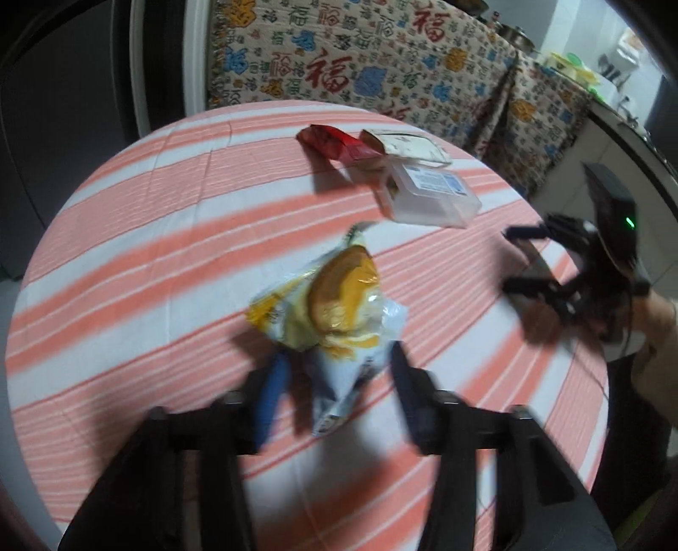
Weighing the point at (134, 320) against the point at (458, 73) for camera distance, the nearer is the point at (134, 320).
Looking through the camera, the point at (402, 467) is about eleven centimetres away.
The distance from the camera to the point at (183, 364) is twelve centimetres.
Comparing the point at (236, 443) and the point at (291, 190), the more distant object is the point at (291, 190).
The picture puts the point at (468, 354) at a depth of sixteen centimetres.
